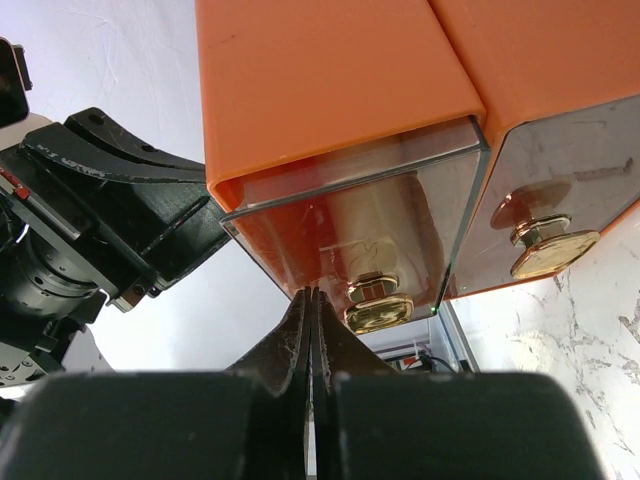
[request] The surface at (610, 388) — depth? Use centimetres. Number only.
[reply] 20.8
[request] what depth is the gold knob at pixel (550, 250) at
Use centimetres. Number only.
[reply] 14.8
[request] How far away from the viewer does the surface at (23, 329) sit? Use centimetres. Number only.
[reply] 26.2
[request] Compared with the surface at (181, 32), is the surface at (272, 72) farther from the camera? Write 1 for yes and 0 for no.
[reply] 0
